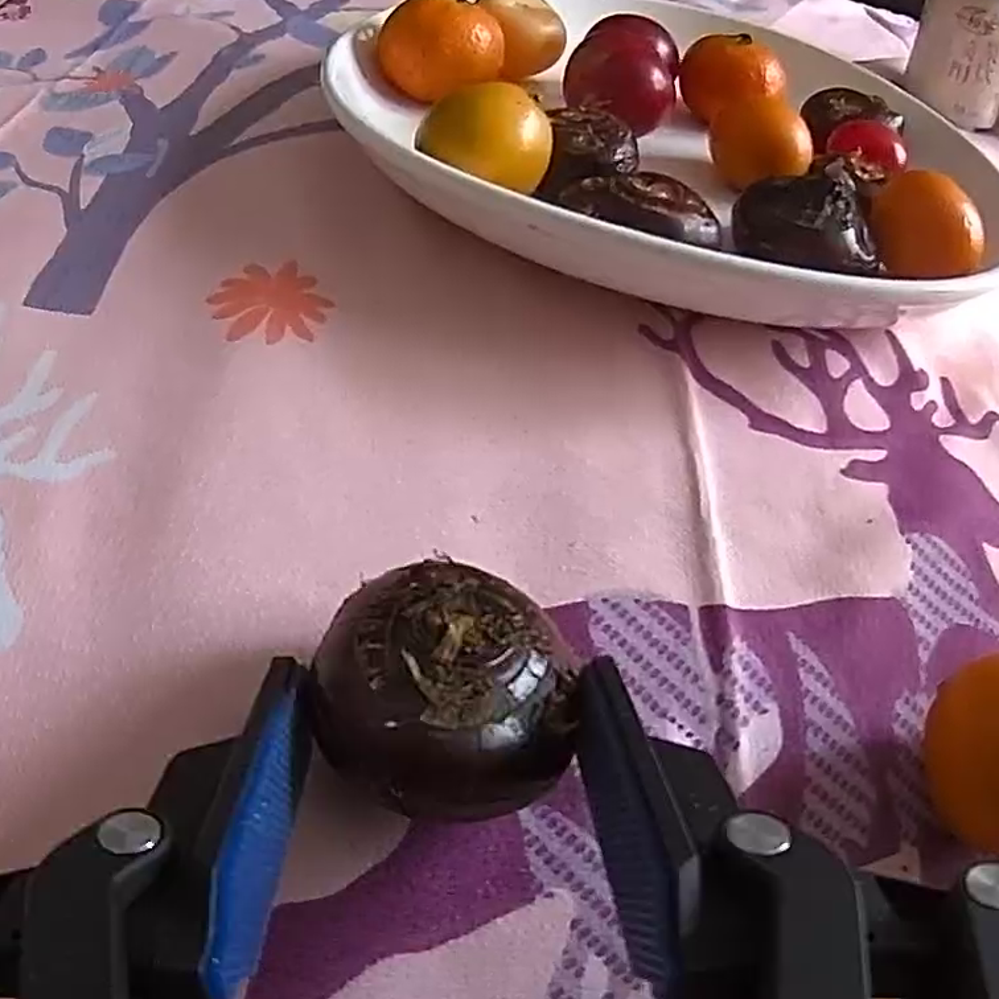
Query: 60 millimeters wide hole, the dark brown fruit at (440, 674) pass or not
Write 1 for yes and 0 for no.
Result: 1
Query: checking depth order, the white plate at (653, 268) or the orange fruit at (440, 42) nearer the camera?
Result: The white plate is in front.
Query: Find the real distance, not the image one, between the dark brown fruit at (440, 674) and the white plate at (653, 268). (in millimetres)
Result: Straight line: 114 millimeters.
